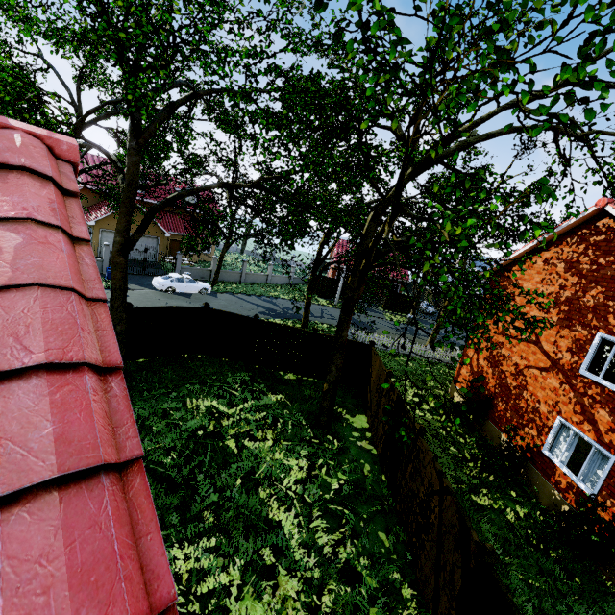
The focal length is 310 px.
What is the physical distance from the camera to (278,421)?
11344 mm

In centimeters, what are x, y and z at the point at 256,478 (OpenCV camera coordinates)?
(-144, 476, 859)

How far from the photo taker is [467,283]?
8.77m

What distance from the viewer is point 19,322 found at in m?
1.23

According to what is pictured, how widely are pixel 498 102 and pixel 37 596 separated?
488 centimetres

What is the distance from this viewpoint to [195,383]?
40.7 feet

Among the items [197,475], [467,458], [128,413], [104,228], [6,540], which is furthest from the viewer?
[104,228]

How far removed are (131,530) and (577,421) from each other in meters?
12.8

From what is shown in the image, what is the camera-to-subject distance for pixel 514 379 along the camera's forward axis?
41.2ft

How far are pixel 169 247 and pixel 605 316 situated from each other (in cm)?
3757

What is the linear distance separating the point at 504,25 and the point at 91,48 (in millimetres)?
15502

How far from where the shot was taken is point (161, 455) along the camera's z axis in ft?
27.3

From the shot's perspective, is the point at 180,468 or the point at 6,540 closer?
the point at 6,540

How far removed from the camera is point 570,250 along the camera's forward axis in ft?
37.1

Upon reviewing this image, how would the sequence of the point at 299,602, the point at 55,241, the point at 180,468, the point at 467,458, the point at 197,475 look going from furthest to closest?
the point at 467,458 → the point at 180,468 → the point at 197,475 → the point at 299,602 → the point at 55,241

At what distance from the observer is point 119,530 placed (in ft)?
3.35

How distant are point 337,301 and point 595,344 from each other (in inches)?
987

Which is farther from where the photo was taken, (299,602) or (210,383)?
(210,383)

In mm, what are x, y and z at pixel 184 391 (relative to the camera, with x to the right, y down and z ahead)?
(-4634, 3155, 11539)

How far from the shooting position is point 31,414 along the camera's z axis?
1062mm

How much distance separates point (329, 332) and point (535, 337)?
14.1 m

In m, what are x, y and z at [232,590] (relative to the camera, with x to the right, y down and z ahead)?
(-1.42, 5.34, 5.80)

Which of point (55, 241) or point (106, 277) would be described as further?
point (106, 277)
